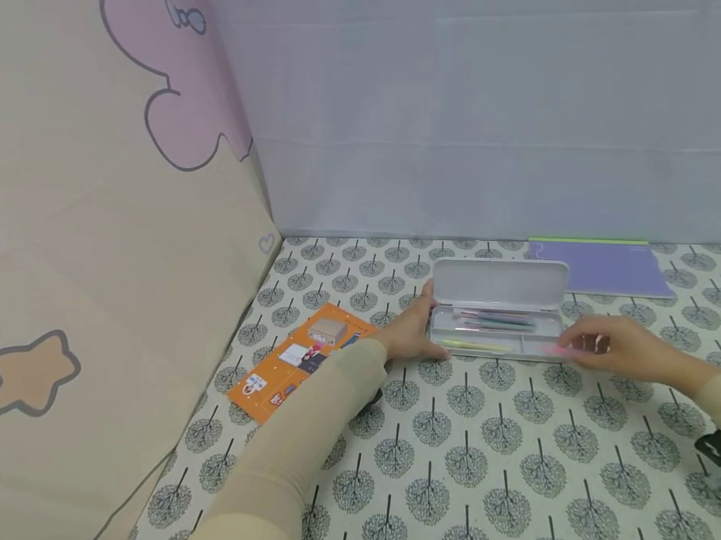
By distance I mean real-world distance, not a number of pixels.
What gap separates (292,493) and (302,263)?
1.619 feet

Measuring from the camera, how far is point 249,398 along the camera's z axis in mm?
552

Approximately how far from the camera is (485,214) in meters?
0.714

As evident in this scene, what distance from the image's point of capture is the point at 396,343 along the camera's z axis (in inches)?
20.26

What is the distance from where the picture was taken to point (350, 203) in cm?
75.7

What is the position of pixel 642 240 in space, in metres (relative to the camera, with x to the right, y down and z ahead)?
(0.517, -0.059, 0.660)

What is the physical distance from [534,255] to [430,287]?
235mm

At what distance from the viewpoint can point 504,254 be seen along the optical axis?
2.283ft

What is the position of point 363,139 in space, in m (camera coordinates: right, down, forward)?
(0.006, -0.255, 0.665)

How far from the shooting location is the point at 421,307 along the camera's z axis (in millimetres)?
555

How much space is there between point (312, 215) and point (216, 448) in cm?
48.3

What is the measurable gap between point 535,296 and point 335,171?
0.430m

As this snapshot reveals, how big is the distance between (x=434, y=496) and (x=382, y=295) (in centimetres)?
34.1

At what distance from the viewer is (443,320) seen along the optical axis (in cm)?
59.8

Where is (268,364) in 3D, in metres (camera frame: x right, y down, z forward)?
(-0.139, 0.160, 0.588)

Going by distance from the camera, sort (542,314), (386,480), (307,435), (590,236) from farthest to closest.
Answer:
(590,236) → (542,314) → (386,480) → (307,435)

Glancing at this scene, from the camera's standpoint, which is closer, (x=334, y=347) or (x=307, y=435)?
(x=307, y=435)

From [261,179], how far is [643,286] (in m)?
0.720

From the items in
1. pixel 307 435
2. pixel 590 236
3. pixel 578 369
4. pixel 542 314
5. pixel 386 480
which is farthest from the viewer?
pixel 590 236

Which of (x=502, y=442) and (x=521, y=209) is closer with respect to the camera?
(x=502, y=442)

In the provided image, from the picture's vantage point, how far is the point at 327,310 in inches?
25.77

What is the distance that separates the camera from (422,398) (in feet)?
1.718

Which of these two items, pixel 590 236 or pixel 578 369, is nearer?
pixel 578 369
